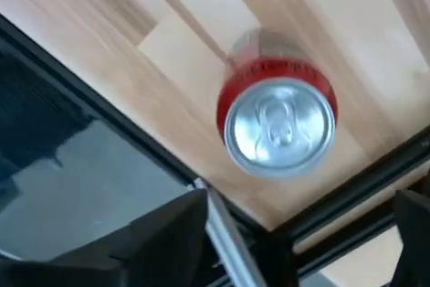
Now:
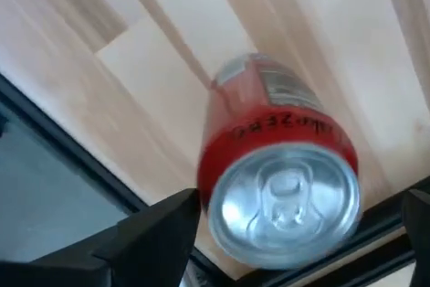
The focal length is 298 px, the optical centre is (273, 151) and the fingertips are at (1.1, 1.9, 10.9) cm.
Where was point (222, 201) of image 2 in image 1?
[233, 128]
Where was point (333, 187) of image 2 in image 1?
[313, 111]
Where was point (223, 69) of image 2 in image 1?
[234, 44]
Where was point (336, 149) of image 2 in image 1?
[309, 81]
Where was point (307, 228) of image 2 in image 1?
[298, 145]
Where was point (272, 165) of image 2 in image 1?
[265, 98]
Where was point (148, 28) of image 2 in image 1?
[175, 22]
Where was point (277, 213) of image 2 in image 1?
[274, 135]
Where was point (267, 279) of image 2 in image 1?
[297, 225]
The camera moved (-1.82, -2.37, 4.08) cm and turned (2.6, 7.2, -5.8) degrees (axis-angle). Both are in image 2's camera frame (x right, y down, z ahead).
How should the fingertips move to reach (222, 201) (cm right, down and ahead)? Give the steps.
Same point in image 1: (233, 128)
Lens distortion: small
With the camera's turn undone = (233, 128) rotated by (-2.6, -7.2, 5.8) degrees = (196, 135)
Parallax in y = 135 - 201 = -66 px
Pixels from centre = 135 - 151 = -16 px
Depth = (focal length × move down - pixels from centre × move ahead) / parallax = (298 × (-2.37) - (-16) × 4.08) / (-66) = (-706.26 - (-65.28)) / (-66) = -640.98 / (-66) = 9.7 cm
Right of the camera = (x - centre x) × depth / focal length = (222 - 273) × 9.7 / 298 = -1.7 cm
Down from the camera = (y - centre y) × depth / focal length = (201 - 151) × 9.7 / 298 = 1.6 cm
Offset = (right, down, depth) - fingertips = (-1.7, 1.6, 9.7) - (1.1, 1.9, 10.9) = (-2.8, -0.3, -1.2) cm
Between the fingers? maybe
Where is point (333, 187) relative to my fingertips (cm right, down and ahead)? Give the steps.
Same point in image 1: (313, 111)
Lens distortion: small
With the camera's turn undone = (313, 111) rotated by (-2.6, -7.2, 5.8) degrees = (278, 127)
Parallax in y = 127 - 187 = -60 px
Pixels from centre = 127 - 151 = -24 px
Depth = (focal length × move down - pixels from centre × move ahead) / parallax = (298 × (-2.37) - (-24) × 4.08) / (-60) = (-706.26 - (-97.92)) / (-60) = -608.34 / (-60) = 10.1 cm
Right of the camera = (x - centre x) × depth / focal length = (333 - 273) × 10.1 / 298 = 2.0 cm
Down from the camera = (y - centre y) × depth / focal length = (187 - 151) × 10.1 / 298 = 1.2 cm
Offset = (right, down, depth) - fingertips = (2.0, 1.2, 10.1) - (1.1, 1.9, 10.9) = (0.9, -0.7, -0.8) cm
Between the fingers? yes
